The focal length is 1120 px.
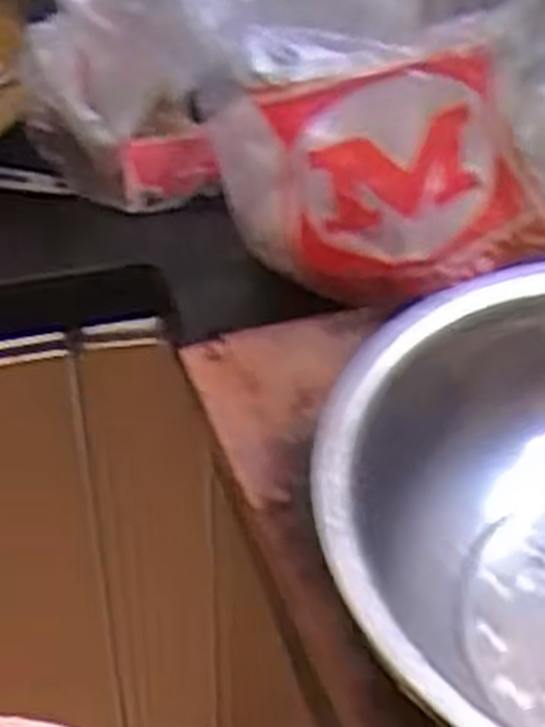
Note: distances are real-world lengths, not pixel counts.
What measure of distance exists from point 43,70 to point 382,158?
29.7 cm

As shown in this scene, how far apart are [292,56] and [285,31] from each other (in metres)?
0.019

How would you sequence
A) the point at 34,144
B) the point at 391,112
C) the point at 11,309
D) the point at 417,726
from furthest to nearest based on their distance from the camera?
the point at 34,144 > the point at 11,309 > the point at 391,112 > the point at 417,726

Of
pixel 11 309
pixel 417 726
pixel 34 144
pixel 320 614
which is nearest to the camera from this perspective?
pixel 417 726

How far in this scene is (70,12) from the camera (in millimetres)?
791

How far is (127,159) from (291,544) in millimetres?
370

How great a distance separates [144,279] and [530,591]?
37.2 cm

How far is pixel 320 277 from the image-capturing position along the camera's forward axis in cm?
75.1

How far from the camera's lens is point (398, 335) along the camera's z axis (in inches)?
21.63

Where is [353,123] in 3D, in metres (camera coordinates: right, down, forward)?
(0.048, -0.140, 0.671)

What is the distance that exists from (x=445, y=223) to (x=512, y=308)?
0.112 m

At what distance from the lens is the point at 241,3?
2.189 ft

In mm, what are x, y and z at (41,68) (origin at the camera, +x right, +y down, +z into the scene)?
(-167, -213, 855)

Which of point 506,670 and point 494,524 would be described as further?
point 494,524

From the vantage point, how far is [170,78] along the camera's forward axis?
2.581 feet

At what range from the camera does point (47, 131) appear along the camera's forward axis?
0.889m

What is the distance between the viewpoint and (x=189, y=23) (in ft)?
2.316

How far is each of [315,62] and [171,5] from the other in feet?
0.343

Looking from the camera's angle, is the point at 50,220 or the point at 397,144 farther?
the point at 50,220

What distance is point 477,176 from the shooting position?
68.7 cm

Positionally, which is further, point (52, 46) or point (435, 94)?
point (52, 46)

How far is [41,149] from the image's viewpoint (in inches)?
36.14

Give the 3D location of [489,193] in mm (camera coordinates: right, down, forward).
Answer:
(133, -104, 689)
